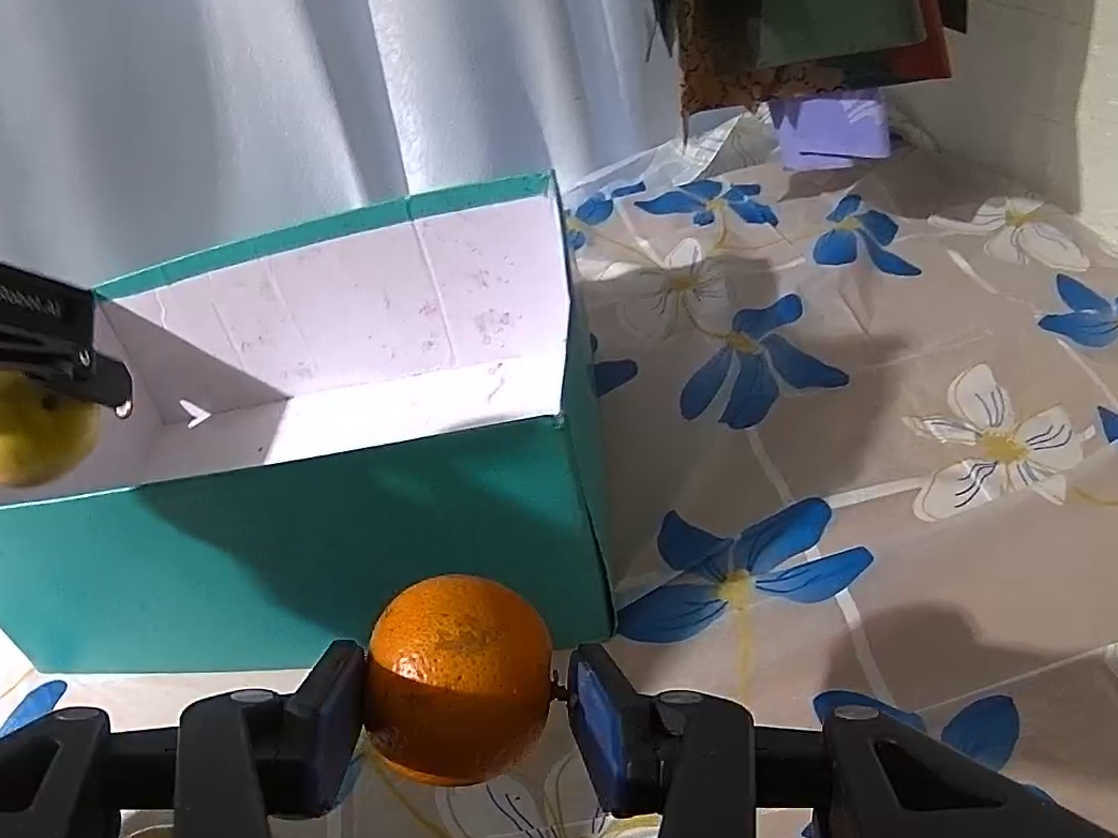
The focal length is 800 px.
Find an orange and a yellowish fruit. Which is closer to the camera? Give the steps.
Orange: at (461, 656), depth ≈ 12.7 cm
Yellowish fruit: at (20, 433), depth ≈ 26.5 cm
Comparison: 12.7 < 26.5
Answer: orange
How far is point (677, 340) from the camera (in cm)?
42.7
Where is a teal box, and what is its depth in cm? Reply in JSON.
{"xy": [366, 404], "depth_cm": 46.1}
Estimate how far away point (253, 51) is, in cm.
49.9
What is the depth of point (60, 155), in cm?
48.5
